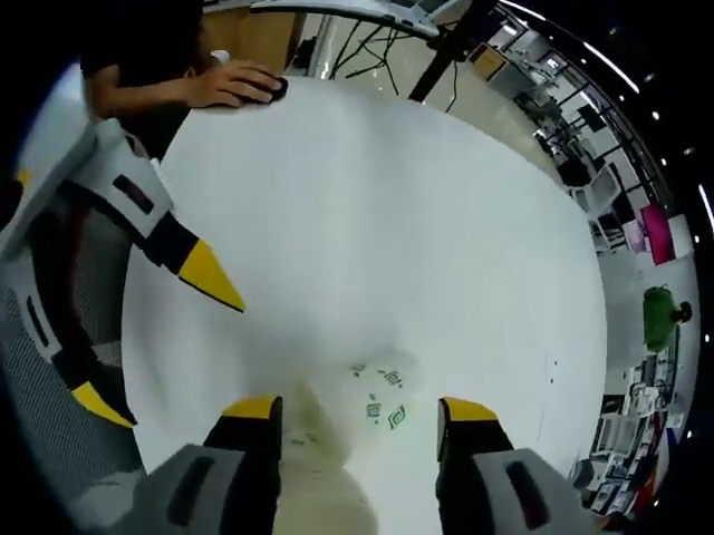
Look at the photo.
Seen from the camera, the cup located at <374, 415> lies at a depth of 0.132 m.
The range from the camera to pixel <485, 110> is 1.948 m.
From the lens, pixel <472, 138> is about 0.345 m away.
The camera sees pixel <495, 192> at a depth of 0.323 m.
